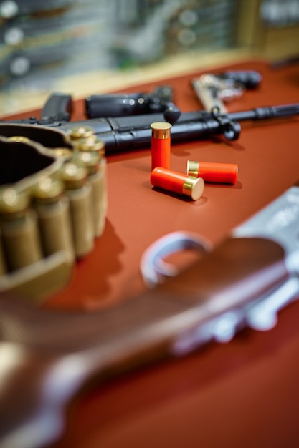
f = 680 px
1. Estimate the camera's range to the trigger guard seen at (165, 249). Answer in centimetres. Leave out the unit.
49.8
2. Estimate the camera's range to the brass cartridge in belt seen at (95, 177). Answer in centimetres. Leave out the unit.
51.6
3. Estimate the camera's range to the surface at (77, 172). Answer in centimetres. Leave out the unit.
49.3
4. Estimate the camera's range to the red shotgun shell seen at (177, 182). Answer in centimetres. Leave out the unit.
61.1
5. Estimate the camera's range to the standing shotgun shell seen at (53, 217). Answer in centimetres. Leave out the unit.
47.1
